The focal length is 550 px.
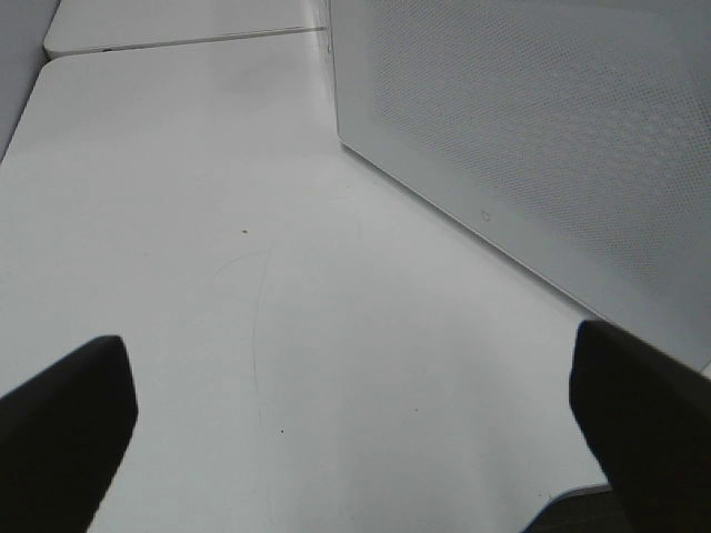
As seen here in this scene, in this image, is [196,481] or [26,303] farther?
[26,303]

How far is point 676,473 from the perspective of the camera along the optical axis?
0.088 metres

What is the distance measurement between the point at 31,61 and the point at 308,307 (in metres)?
0.494

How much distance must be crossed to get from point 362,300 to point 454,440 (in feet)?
0.400

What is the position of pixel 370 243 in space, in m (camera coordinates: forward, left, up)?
(0.455, -0.014, -0.001)

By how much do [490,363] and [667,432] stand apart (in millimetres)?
298

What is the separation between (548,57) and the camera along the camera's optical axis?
0.985 ft

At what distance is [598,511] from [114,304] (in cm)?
36.2

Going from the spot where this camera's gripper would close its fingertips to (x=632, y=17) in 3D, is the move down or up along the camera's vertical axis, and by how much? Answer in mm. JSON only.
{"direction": "up", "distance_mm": 135}

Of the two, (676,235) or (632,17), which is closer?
(632,17)

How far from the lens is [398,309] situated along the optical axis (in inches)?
16.24

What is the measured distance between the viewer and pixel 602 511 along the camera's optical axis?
1.041ft

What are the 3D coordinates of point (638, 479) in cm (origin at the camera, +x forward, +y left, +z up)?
(9.9, -5.1, -4.2)

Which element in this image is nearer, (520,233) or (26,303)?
(520,233)

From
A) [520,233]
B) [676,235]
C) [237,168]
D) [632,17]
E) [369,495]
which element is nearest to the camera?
[632,17]

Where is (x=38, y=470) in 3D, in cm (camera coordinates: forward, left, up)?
(8.8, 5.0, -3.6)

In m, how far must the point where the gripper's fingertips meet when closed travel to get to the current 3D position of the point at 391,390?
0.261

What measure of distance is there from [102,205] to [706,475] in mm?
513

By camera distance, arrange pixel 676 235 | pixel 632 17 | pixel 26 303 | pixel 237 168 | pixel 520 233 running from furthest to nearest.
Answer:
pixel 237 168, pixel 26 303, pixel 520 233, pixel 676 235, pixel 632 17

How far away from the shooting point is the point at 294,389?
37.6 cm

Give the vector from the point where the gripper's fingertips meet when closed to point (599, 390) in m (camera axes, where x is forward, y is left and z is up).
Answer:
(-0.011, -0.049, 0.002)

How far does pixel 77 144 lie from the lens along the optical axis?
0.566 m

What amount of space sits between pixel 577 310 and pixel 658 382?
33.2 cm

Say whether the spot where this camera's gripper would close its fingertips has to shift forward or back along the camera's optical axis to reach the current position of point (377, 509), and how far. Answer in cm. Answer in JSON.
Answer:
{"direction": "forward", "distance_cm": 20.4}

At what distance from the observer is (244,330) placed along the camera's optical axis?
1.344 ft

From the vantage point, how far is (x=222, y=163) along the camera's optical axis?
0.533 m

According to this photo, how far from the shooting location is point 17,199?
51.8 cm
